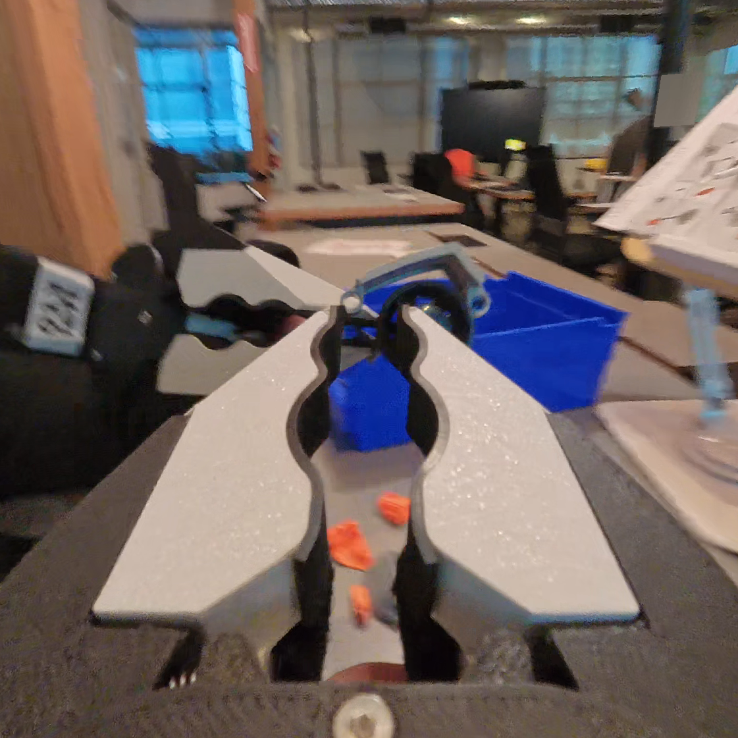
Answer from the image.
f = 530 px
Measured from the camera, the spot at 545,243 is 297.3cm away.
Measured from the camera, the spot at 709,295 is 46.2cm away.
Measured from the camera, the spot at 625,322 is 80.9cm away.
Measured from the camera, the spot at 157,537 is 7.2cm away.
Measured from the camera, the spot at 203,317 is 25.0cm away.
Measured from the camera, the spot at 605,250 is 274.9cm away.
